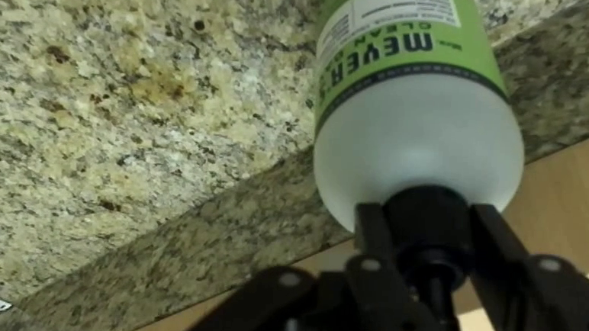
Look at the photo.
Question: depth from camera for point <399, 329>
I need it in cm. Round it. Say it as you would aloud.
Answer: nine centimetres

Question: What is the direct line distance between point <337, 251> and point <550, 0>? I need it in cm. Round it. Say it as you would aloud.
Answer: fifteen centimetres

Question: i need the depth for the soap bottle near <413, 88>
I need it in cm. Round it. Say it as you would aloud. Write 'NOT_FOUND' for anything that's not in the picture.
Answer: sixteen centimetres

